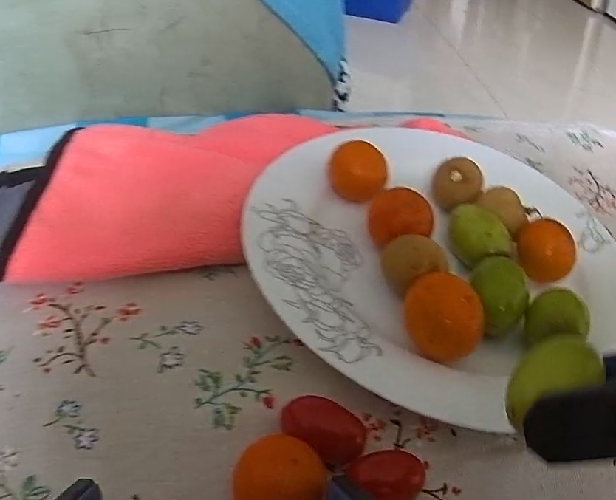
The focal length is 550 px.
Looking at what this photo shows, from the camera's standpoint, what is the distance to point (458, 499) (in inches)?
6.90

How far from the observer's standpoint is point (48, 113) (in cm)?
39.2

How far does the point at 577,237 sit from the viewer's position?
285 millimetres

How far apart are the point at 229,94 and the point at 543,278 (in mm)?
263

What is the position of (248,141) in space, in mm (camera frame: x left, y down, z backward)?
(32, -62, -309)

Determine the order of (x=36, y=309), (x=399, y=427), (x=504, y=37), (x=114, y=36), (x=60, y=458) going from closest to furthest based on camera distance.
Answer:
(x=60, y=458) → (x=399, y=427) → (x=36, y=309) → (x=114, y=36) → (x=504, y=37)

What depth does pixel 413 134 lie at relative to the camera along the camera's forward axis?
33.1cm

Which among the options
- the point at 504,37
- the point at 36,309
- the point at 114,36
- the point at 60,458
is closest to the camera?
the point at 60,458

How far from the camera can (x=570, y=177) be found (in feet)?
1.20

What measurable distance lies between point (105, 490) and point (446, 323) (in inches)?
5.45

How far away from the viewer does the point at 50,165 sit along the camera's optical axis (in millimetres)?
255

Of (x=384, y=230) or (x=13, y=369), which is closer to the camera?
(x=13, y=369)

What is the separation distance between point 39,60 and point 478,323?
0.35 m

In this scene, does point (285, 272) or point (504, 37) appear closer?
point (285, 272)

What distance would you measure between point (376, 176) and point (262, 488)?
0.565ft

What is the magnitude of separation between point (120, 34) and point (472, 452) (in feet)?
1.14

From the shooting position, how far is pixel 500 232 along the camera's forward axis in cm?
24.8

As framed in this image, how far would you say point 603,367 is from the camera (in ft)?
0.47

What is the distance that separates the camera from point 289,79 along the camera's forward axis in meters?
0.40

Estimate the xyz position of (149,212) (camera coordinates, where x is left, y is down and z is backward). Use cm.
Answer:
(7.4, -1.9, -25.4)

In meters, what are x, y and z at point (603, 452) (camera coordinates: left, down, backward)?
(-0.076, 0.045, -0.117)

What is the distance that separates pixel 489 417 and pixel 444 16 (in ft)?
6.46

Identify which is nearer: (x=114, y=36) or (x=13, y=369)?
(x=13, y=369)
